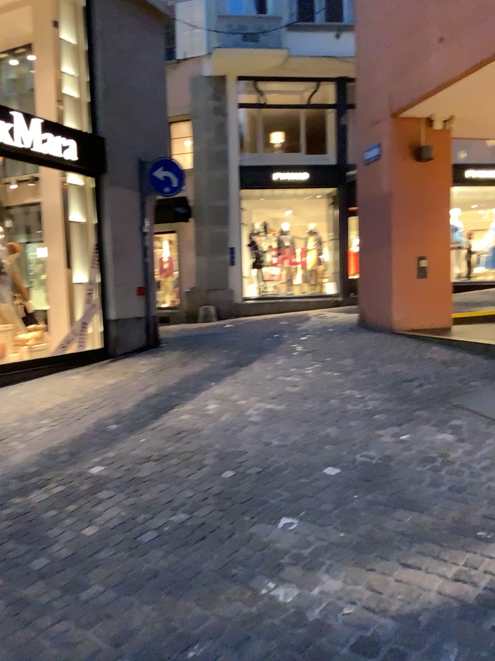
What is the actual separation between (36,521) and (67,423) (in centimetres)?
181

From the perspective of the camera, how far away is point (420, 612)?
6.07 feet

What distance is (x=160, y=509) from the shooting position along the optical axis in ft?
9.45

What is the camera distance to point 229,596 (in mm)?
2068

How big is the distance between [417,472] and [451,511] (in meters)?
0.47

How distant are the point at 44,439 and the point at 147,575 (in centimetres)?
235

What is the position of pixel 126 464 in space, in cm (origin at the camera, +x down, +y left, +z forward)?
(92, 79, 357)

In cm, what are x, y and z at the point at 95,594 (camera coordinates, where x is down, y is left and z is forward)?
(108, 60, 218)

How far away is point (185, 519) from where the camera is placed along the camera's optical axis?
8.96 ft

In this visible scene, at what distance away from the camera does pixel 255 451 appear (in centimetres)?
357

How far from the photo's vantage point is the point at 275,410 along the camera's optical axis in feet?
14.6

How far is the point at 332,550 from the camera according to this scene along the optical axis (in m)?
2.31

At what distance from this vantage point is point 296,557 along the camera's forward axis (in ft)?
7.46

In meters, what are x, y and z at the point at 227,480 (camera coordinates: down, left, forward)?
(0.90, 0.11, 3.15)

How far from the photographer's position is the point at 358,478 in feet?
9.88

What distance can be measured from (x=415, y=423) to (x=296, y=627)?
2.25m
